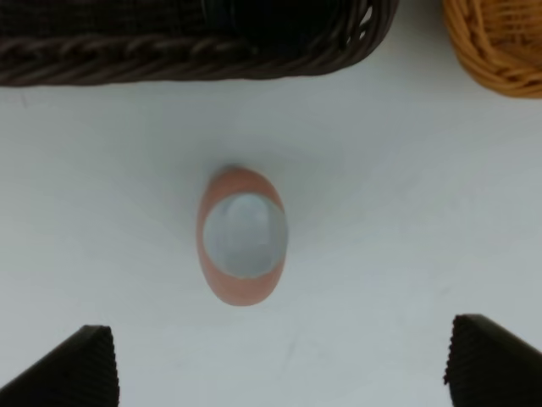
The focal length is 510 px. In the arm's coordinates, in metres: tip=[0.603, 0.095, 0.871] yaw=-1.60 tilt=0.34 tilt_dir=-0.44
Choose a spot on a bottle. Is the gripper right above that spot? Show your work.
Bottle: at (241, 235)
Where the gripper would land: (263, 282)
Gap right in the image ≈ -0.009 m
Gap up in the image ≈ 0.018 m
Image right, in the arm's axes = (cos(yaw), sin(yaw)) = (cos(-1.60), sin(-1.60)) = (-0.029, -1.000)
Image up, in the arm's axes = (-sin(yaw), cos(yaw)) = (1.000, -0.029)
Move = gap right · image right + gap up · image up = -0.009 · (-0.029, -1.000) + 0.018 · (1.000, -0.029) = (0.018, 0.008) m
Goal = tip + move = (0.603, 0.095) + (0.018, 0.008) = (0.621, 0.103) m
Length of the move = √(0.018² + 0.008²) = 0.01970 m
Lined up (within 0.02 m)? 0.01970 < 0.02, so yes
